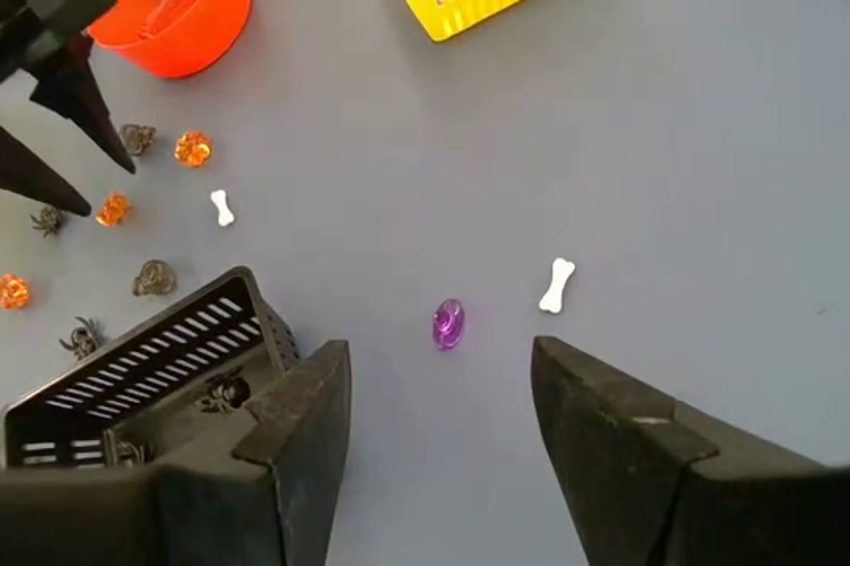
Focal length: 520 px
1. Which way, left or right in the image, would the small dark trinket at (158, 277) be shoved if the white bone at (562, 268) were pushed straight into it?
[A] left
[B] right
A
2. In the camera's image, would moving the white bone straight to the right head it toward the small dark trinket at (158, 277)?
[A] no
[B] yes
A
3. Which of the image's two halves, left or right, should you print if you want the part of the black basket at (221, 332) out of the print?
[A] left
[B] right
B
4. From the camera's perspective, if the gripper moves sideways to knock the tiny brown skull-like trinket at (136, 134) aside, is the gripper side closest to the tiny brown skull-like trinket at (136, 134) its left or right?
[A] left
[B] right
A
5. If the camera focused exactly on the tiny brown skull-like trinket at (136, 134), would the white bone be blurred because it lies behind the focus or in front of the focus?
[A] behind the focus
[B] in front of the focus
B
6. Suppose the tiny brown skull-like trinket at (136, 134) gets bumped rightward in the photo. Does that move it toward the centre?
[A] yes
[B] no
A
